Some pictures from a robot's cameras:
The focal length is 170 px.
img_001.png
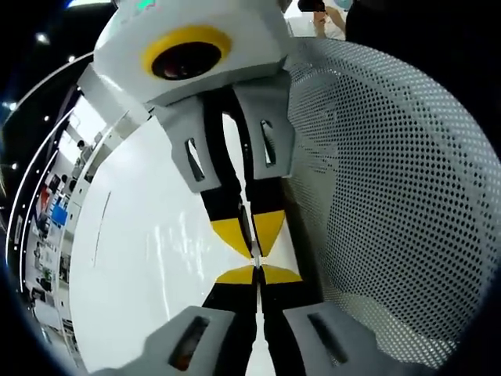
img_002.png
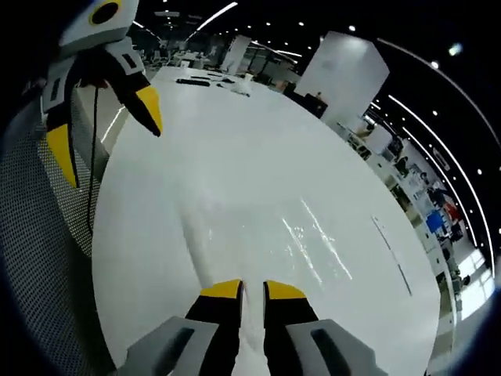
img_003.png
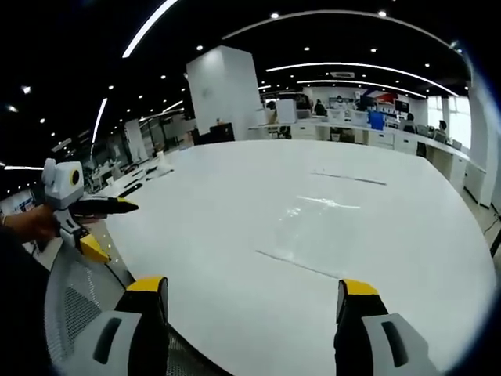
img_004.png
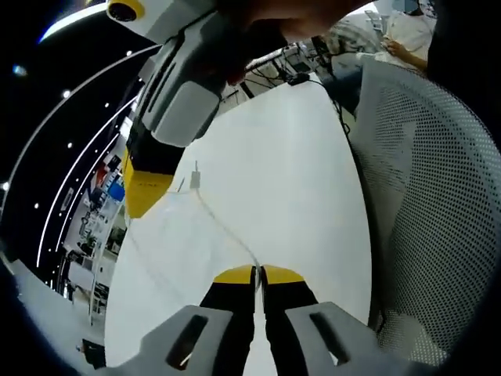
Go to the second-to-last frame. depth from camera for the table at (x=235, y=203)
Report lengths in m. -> 0.449 m
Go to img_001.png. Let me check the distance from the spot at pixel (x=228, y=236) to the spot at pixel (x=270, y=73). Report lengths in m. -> 0.113 m
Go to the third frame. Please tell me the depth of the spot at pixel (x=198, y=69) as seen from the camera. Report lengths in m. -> 2.240 m
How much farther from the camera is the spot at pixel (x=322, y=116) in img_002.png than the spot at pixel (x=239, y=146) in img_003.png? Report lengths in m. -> 0.946 m
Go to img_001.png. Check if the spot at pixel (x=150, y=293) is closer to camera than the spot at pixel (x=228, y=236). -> no
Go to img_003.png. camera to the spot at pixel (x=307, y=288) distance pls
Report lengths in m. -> 0.206 m
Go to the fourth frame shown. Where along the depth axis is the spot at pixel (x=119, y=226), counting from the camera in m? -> 3.146 m
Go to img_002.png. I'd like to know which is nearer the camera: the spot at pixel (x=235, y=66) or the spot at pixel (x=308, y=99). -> the spot at pixel (x=308, y=99)
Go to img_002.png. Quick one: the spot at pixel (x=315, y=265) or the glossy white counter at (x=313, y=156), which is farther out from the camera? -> the glossy white counter at (x=313, y=156)
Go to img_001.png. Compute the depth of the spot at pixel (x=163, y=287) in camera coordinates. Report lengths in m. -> 0.188 m
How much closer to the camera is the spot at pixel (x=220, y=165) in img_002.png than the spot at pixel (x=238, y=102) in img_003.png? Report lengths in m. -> 2.189 m
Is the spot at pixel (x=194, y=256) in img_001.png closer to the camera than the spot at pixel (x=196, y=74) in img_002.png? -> yes
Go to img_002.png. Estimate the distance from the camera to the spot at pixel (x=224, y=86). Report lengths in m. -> 0.709 m
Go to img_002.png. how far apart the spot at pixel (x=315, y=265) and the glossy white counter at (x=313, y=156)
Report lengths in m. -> 0.361 m
